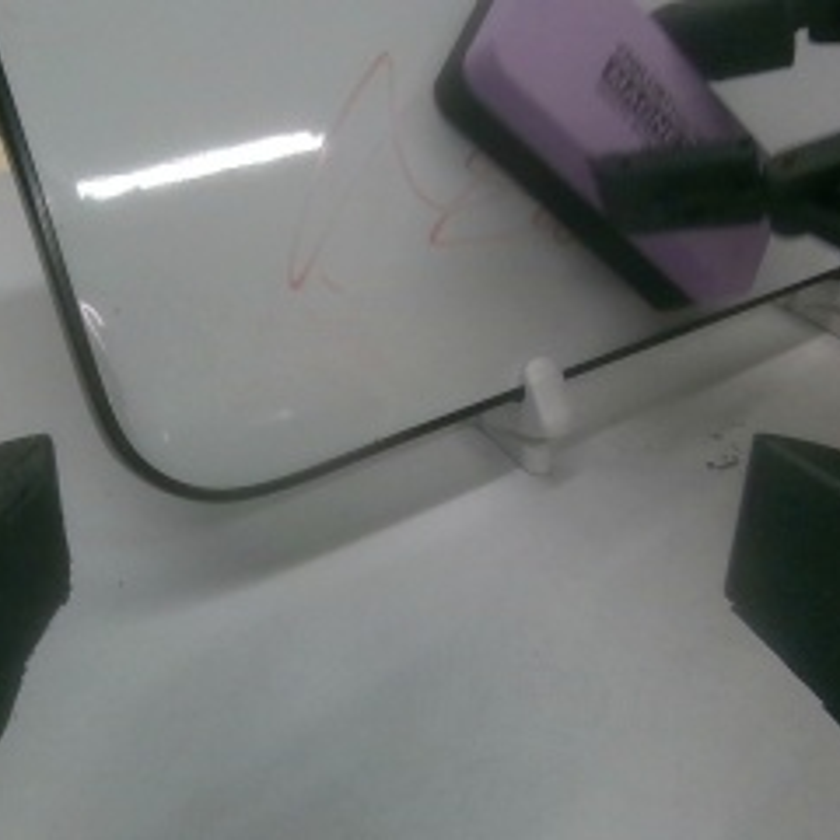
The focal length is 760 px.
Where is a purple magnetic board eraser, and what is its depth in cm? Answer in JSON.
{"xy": [568, 82], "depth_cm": 19.9}
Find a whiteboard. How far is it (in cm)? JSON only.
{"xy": [316, 278], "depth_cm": 19.4}
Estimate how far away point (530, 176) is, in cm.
21.4
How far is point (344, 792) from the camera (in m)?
0.158
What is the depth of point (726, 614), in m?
0.199
